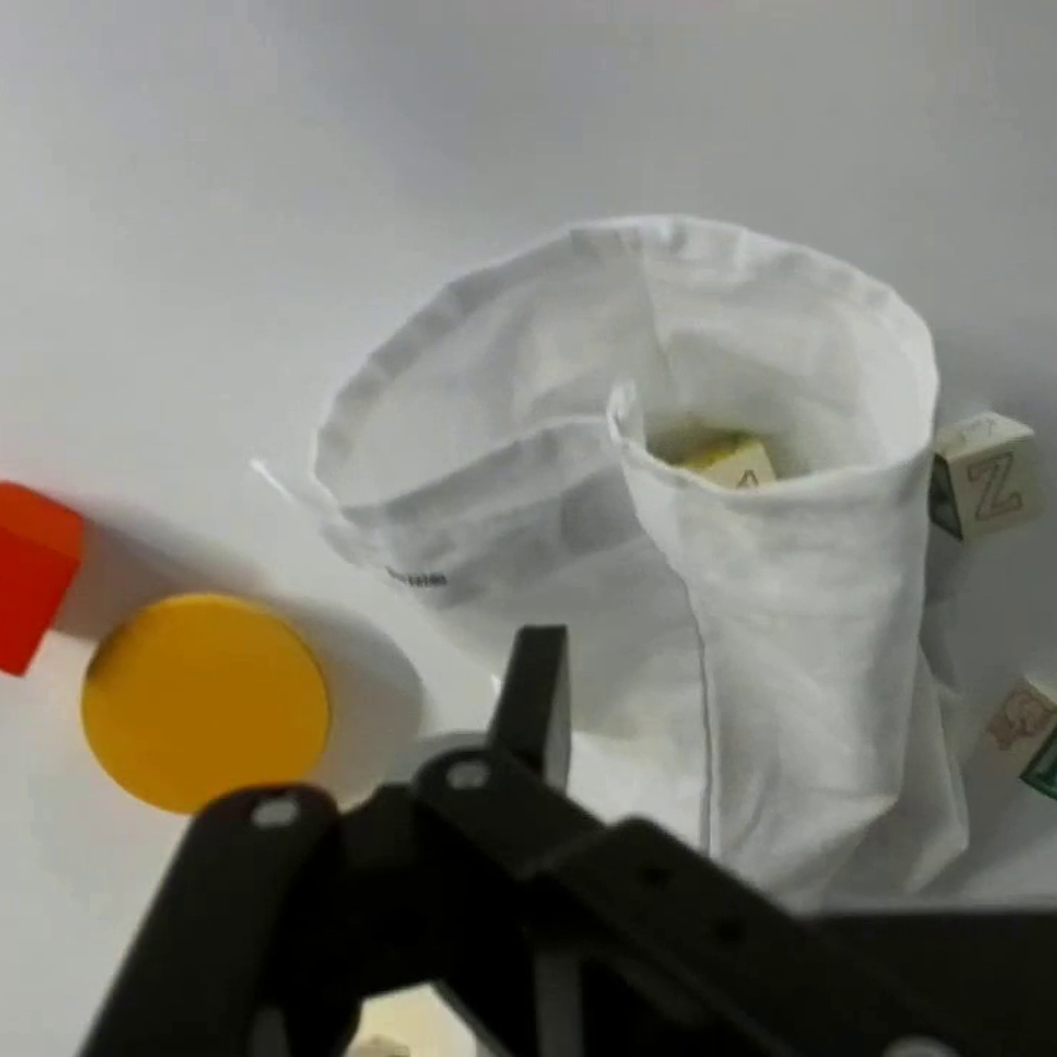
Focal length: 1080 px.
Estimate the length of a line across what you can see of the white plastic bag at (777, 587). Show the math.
Physical size ≈ 22.5 cm
Edge pixels: (473, 273), (959, 775)
Apparent size = √((959 − 473)² + (775 − 273)²) = 699 px
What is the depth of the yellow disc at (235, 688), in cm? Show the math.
Physical size ≈ 7.1 cm
Edge pixels: (85, 733), (320, 664)
Apparent size = √((320 − 85)² + (733 − 664)²) = 245 px
Distance from the camera = focal length × physical size ÷ apparent size = 1080 × 7.1 ÷ 245 = 31.3 cm
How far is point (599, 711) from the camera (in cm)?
31.6
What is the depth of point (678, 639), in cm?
30.3
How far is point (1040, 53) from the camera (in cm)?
33.0
